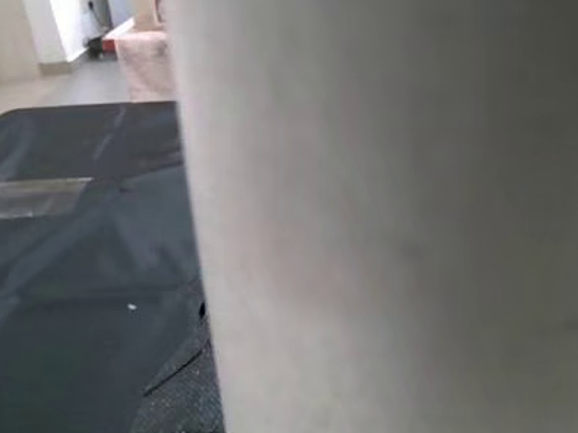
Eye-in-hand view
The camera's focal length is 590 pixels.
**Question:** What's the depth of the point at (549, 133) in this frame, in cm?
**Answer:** approx. 4.2 cm

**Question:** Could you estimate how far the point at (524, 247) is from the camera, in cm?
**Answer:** approx. 4.5 cm

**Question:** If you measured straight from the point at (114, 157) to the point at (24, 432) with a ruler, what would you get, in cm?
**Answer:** approx. 25.4 cm

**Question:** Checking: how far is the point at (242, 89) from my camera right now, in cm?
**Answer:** approx. 4.9 cm

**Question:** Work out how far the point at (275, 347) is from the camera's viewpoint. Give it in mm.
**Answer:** approx. 57 mm

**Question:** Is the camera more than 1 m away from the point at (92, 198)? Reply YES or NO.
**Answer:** NO

